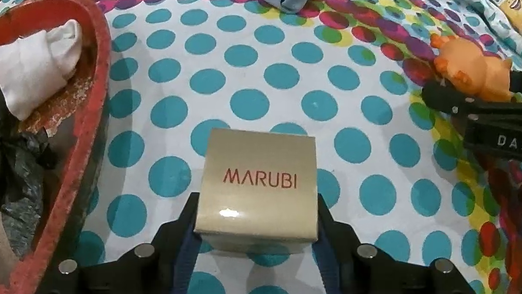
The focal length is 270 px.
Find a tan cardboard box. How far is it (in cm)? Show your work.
Position in the image: (260, 182)
Opposite edges: (201, 183), (317, 194)
Size in pixels = √((317 − 201)² + (194 − 183)²) = 117 px
Real size ≈ 4.1 cm
Depth = focal length × real size / size in pixels = 270 × 4.1 / 117 = 9.5 cm
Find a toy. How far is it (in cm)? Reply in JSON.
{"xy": [472, 70], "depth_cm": 15.0}
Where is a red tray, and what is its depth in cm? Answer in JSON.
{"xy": [94, 105], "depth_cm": 11.7}
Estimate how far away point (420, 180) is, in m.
0.143
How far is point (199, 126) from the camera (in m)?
0.159
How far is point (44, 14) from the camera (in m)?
0.195
